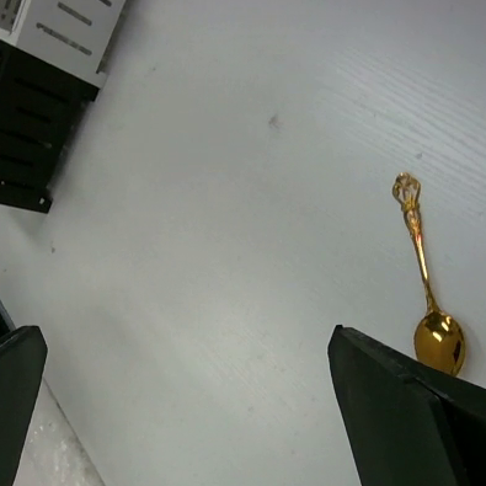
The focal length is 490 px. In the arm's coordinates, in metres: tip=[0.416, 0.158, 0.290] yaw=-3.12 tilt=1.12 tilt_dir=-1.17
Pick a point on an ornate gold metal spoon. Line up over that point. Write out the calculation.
Ornate gold metal spoon: pixel (441, 350)
Spot straight below the gripper: (414, 335)
Gap right in the image ≈ 0.021 m
Gap up in the image ≈ -0.010 m
Image right, in the arm's axes = (cos(yaw), sin(yaw)) = (cos(-3.12), sin(-3.12)) = (-1.000, -0.022)
Image up, in the arm's axes = (-sin(yaw), cos(yaw)) = (0.022, -1.000)
Move = gap right × image right + gap up × image up = 0.021 × (-1.000, -0.022) + (-0.010) × (0.022, -1.000) = (-0.021, 0.010) m
Target = tip + move = (0.416, 0.158) + (-0.021, 0.010) = (0.395, 0.168) m
Distance to move = √((-0.021)² + 0.010²) = 0.023 m
Lined up before the move (within 0.02 m)? 0.023 ≥ 0.02, so no
